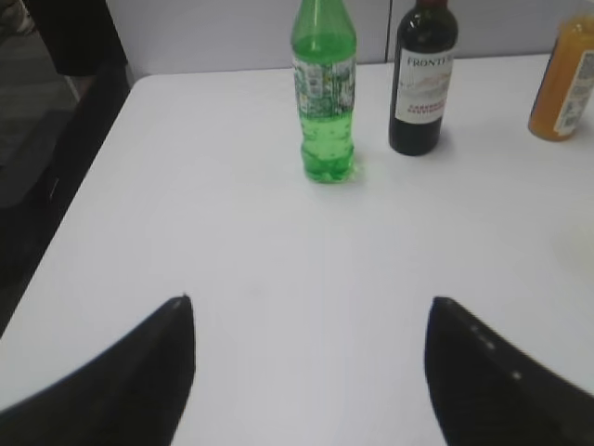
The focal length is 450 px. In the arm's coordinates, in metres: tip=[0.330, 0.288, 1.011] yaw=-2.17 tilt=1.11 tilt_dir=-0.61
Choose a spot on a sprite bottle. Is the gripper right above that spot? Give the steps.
Sprite bottle: at (324, 97)
Spot straight below the gripper: below the image
Error right in the image: about 0.023 m
Error up in the image: about 0.320 m
Image right, in the arm's axes = (cos(yaw), sin(yaw)) = (cos(-2.17), sin(-2.17)) = (-0.564, -0.826)
Image up, in the arm's axes = (-sin(yaw), cos(yaw)) = (0.826, -0.564)
Move = error right * image right + error up * image up = 0.023 * (-0.564, -0.826) + 0.320 * (0.826, -0.564) = (0.251, -0.199) m
Target = tip + move = (0.330, 0.288) + (0.251, -0.199) = (0.581, 0.089) m
Distance to move = sqrt(0.251^2 + (-0.199)^2) = 0.320 m
Lined up (within 0.02 m)? 0.320 >= 0.02, so no
